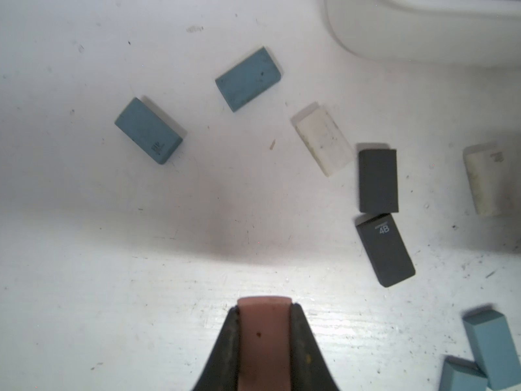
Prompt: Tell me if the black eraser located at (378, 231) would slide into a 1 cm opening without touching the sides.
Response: No.

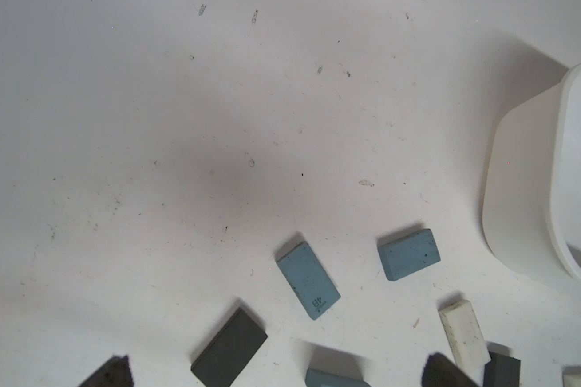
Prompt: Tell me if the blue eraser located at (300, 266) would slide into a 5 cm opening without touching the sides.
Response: Yes.

